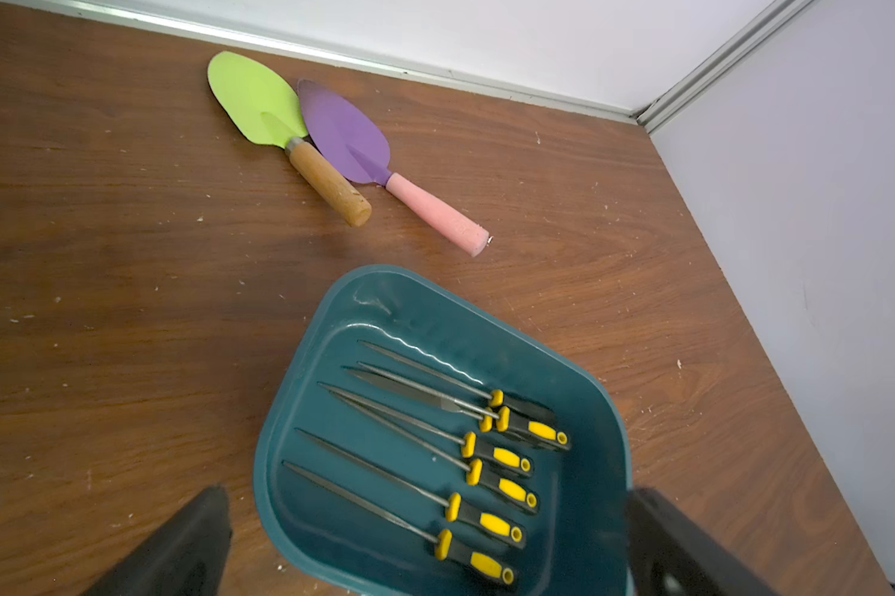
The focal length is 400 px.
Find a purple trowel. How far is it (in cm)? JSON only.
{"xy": [351, 141], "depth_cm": 37.6}
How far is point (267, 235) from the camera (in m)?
0.31
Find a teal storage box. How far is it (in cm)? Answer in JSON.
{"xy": [383, 306], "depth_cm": 29.5}
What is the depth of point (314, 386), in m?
0.28
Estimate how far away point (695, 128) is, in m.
0.66
